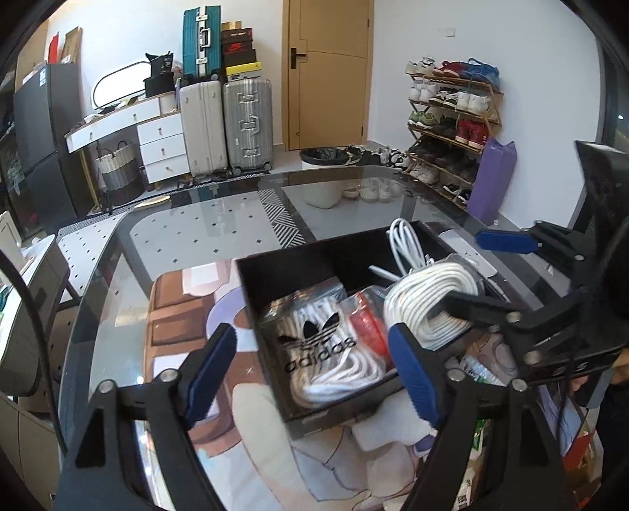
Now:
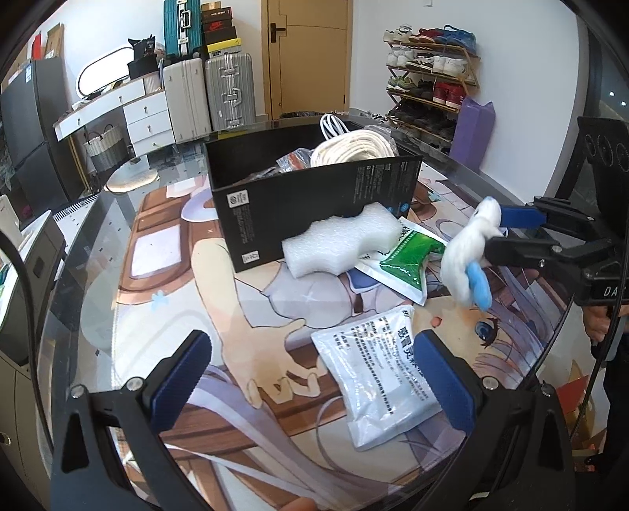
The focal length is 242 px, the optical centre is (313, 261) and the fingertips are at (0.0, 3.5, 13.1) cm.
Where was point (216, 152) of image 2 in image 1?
[254, 267]
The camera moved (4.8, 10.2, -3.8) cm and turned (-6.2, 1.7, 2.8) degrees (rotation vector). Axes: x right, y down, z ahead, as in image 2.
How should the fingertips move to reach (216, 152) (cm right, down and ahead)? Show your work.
In image 1: (254, 267)
Lens distortion: too large to triangulate
Estimated depth ≈ 21.4 cm
Right of the camera ≈ -9.9 cm
Down from the camera ≈ -11.1 cm
Offset = (right, down, depth) - fingertips = (-9.9, -11.1, 21.4) - (0.0, 3.5, 13.1) = (-9.9, -14.6, 8.3) cm
Is that point where the fingertips would close? no
